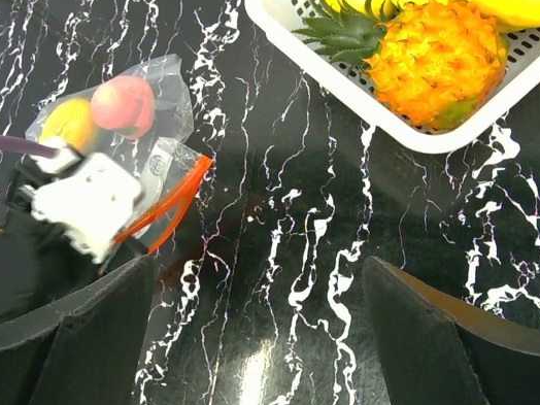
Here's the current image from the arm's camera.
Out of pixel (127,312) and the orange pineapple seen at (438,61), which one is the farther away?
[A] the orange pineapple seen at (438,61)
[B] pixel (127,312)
[A]

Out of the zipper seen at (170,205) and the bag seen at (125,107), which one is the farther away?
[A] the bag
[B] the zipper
[A]

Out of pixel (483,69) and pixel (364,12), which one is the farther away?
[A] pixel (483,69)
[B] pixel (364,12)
[B]

